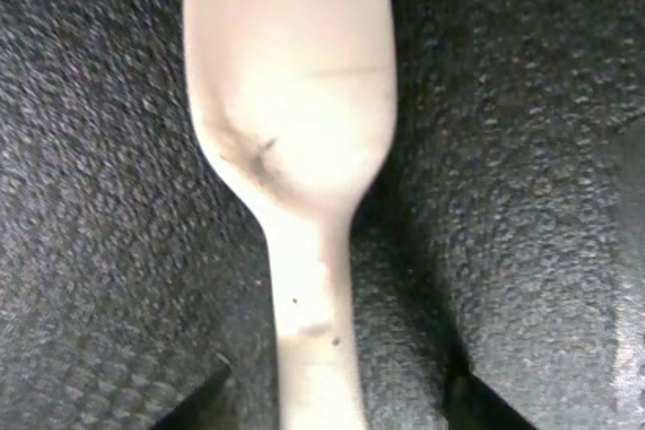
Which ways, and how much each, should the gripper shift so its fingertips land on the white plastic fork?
0.3 inches left, then 2.5 inches up, then 0.1 inches back
